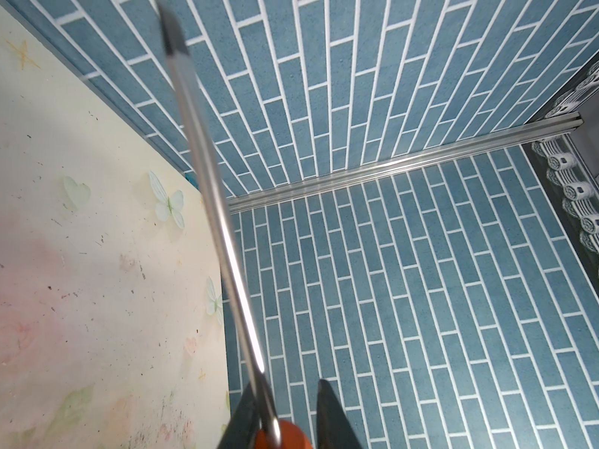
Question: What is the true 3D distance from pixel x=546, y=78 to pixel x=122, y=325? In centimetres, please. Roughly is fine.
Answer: About 84cm.

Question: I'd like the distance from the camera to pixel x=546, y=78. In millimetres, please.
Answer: About 544mm.

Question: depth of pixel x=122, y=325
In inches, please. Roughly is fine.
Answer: About 12in.

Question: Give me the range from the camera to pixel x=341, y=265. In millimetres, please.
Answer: About 665mm.

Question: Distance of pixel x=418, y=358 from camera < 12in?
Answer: No.

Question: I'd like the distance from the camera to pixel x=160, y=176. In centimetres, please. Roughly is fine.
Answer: About 47cm.

